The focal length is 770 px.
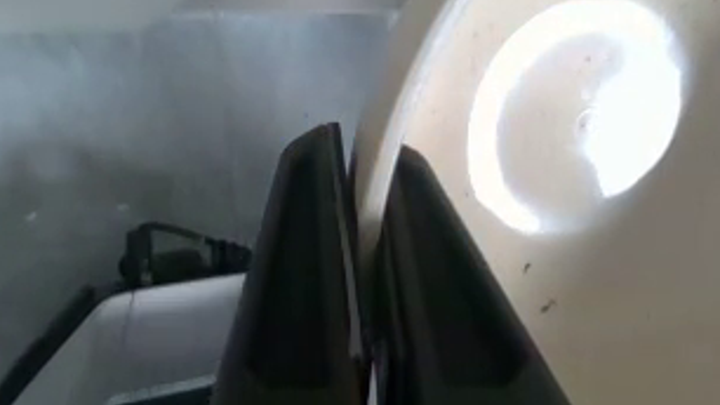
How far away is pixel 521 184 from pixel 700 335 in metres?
0.051

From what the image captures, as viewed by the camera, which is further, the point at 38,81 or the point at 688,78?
the point at 38,81

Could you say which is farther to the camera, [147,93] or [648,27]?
[147,93]

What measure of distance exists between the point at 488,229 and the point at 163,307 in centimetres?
53.1

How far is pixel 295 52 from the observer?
3.162 ft

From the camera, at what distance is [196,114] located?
2.972ft

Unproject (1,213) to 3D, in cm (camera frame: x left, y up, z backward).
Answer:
(39.0, -1.1, -80.1)

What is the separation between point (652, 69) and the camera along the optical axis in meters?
0.171

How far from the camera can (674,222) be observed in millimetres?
180

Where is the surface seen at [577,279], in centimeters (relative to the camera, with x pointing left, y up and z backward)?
(-4.9, -1.7, -17.8)

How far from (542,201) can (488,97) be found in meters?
0.029

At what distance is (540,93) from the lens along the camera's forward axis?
0.166m

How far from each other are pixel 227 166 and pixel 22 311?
0.289 m

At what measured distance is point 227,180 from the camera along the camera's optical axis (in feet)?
3.053

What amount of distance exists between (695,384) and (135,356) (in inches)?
21.93

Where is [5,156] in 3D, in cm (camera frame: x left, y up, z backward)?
(38.4, 5.0, -79.9)

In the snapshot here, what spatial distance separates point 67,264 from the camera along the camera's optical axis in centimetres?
84.1

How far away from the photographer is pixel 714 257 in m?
0.178

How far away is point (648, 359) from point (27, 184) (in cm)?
77.2

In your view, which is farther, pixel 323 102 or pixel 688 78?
pixel 323 102

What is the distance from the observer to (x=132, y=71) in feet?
2.832
